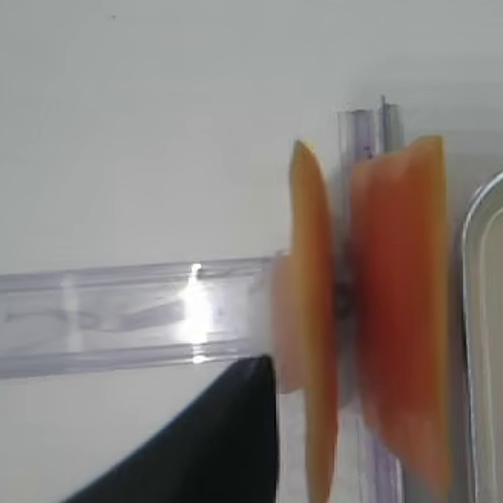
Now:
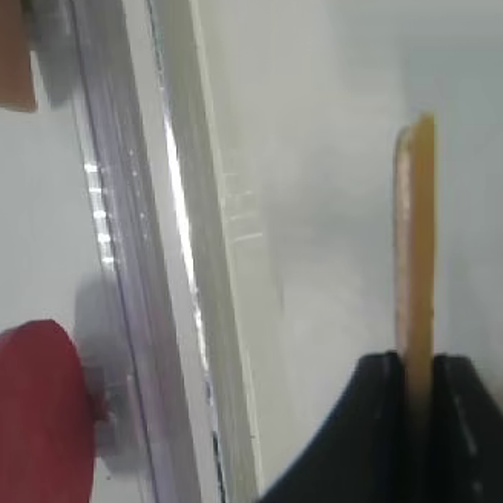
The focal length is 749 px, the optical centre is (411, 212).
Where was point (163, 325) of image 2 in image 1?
out of view
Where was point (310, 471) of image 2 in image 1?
on the gripper
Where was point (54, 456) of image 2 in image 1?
out of view
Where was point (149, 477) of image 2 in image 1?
out of view
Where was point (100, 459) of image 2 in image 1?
out of view
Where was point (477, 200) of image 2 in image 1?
out of view
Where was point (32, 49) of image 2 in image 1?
hidden
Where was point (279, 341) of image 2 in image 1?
out of view
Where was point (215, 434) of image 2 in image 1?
out of view
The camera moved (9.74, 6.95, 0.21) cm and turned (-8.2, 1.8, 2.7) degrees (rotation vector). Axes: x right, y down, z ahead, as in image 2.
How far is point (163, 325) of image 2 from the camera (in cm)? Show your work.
Match in image 1: out of view, so can't triangulate
Depth: about 28.0 cm
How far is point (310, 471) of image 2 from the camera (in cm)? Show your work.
Match in image 1: it moves with the camera, so can't triangulate
Depth: about 8.3 cm
